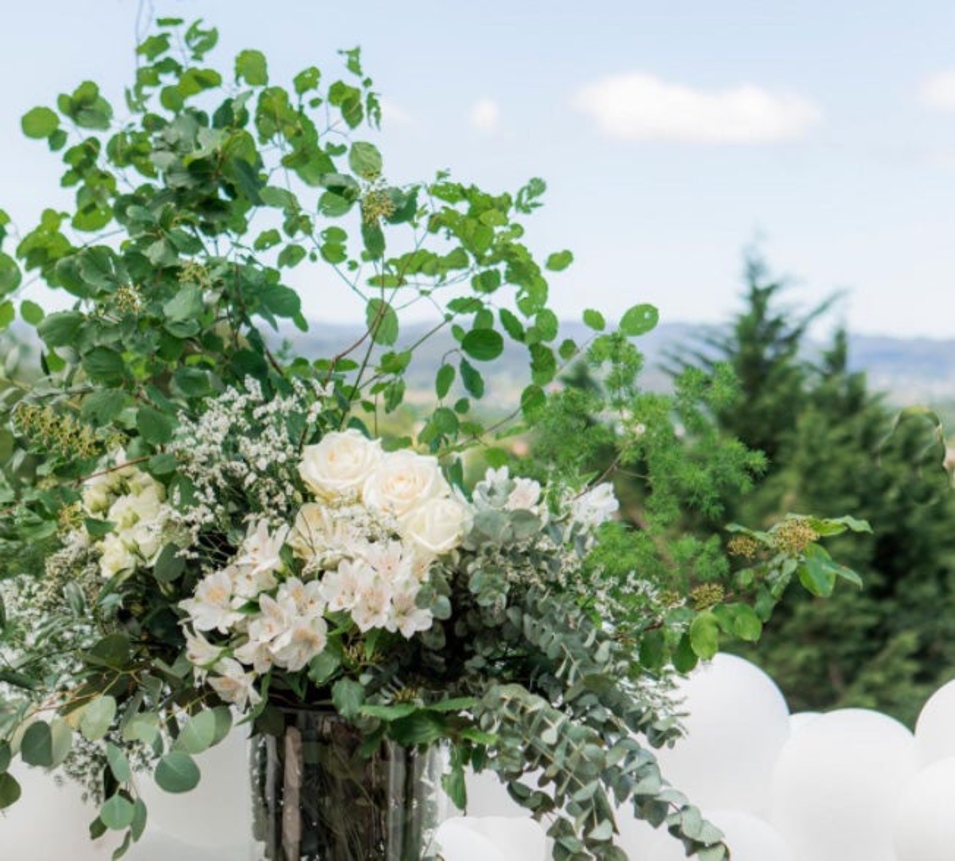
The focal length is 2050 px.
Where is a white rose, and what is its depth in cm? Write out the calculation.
Location: (404, 482)
Opposite edges: (363, 494), (440, 473)
Size in pixels = √((440 - 363)² + (494 - 473)²) = 80 px
Physical size ≈ 7.5 cm
Distance = focal length · physical size / size in pixels = 2050 · 7.5 / 80 = 192.2 cm
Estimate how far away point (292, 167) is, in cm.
213.5
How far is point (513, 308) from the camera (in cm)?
218.0
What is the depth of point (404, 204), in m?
2.052
